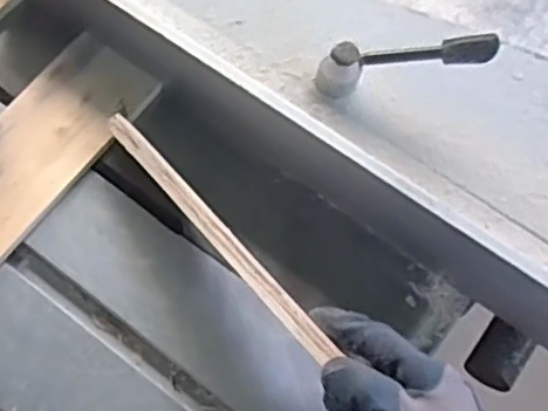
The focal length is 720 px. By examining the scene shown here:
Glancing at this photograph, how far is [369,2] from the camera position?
631mm

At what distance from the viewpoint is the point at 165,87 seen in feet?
2.048

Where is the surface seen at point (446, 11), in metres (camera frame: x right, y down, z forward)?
(0.154, -0.178, 0.704)

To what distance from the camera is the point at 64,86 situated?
2.000 ft

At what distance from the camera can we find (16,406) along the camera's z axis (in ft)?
1.653

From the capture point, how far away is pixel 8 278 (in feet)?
1.787

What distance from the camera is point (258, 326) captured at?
22.20 inches

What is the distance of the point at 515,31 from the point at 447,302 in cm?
26.8

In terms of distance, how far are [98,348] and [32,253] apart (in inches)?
3.83

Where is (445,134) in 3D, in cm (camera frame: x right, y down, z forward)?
(13.0, -5.5, 59.6)

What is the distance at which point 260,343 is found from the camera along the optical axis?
55.9cm

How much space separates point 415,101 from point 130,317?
0.933ft

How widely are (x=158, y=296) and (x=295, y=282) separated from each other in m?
0.110

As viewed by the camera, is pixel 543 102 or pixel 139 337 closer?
pixel 139 337

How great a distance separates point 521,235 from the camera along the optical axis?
0.566 meters

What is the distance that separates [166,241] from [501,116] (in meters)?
0.282

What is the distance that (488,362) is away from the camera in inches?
24.60

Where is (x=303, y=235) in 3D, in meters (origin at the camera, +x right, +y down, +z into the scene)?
(0.022, 0.025, 0.593)

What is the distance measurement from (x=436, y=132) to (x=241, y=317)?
21.0cm
